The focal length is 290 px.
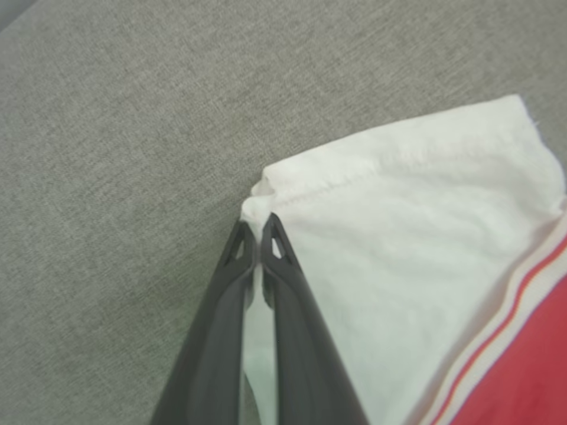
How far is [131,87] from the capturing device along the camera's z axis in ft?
0.355

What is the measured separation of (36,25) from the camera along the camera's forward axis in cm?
10.7

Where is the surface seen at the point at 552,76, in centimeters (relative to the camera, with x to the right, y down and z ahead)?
(10.7, -5.4, 12.0)

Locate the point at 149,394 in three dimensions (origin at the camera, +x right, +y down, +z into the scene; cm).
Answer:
(-5.4, 7.4, 11.1)

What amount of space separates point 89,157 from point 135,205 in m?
0.028

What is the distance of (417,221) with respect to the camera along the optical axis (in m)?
0.115

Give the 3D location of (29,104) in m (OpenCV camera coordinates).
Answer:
(-0.108, -0.046, 0.106)

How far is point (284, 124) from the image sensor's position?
0.112m

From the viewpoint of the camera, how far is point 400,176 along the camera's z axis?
11.5 centimetres

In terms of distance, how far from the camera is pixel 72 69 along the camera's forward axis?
108 millimetres

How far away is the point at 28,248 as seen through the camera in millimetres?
105

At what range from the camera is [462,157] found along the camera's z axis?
0.114m

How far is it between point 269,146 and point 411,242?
0.065 metres

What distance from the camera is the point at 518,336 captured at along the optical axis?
11.8 cm

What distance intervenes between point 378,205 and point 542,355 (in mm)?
87

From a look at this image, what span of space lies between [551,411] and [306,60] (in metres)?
0.167

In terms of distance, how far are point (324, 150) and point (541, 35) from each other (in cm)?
10.0

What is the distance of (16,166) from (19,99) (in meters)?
0.029
